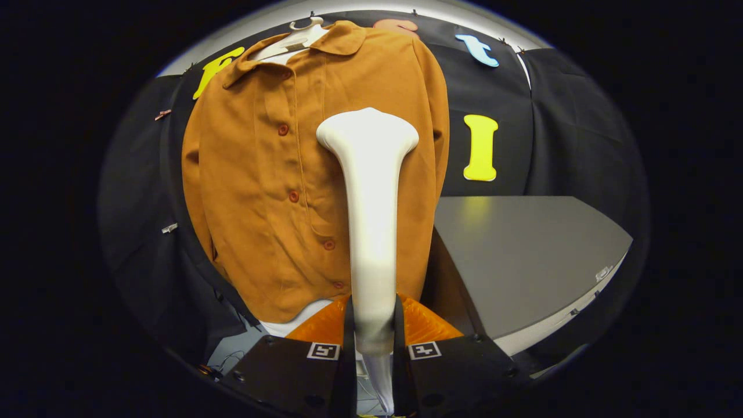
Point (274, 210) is 2 inches above the work surface.
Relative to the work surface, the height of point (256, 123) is 7 inches.
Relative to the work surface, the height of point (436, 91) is 8 inches.
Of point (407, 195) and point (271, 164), point (407, 195) is lower.
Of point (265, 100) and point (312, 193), point (312, 193) is lower.
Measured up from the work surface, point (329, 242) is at 0 inches.
